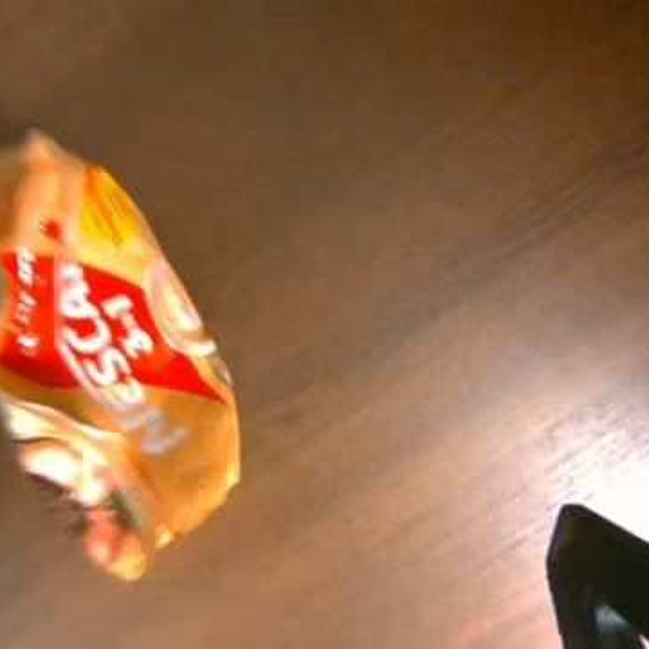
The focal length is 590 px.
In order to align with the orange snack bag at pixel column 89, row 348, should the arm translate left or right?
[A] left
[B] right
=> A
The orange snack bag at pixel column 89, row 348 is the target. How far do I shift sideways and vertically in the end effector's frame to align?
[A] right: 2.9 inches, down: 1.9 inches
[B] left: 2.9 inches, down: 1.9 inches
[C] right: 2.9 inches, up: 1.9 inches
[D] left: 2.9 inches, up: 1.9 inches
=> B
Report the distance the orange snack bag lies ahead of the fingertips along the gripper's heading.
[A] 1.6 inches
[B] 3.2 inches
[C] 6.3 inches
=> C
